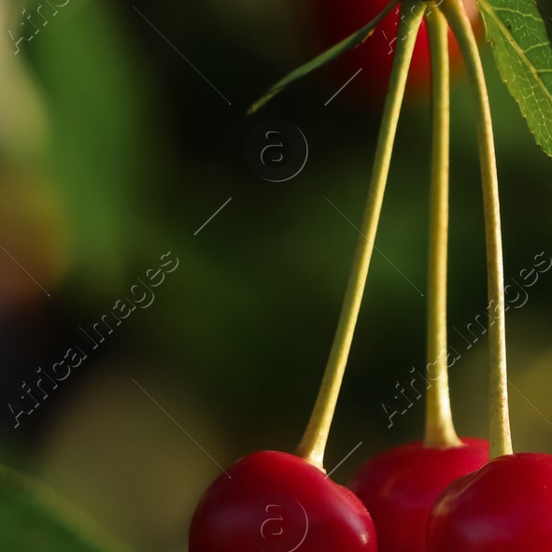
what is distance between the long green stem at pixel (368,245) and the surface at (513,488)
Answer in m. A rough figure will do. 0.03 meters
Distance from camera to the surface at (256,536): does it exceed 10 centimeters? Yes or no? yes
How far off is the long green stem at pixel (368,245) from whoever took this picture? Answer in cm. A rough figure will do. 18 centimeters
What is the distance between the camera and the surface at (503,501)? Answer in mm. 169 millimeters
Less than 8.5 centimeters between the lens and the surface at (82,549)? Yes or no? no
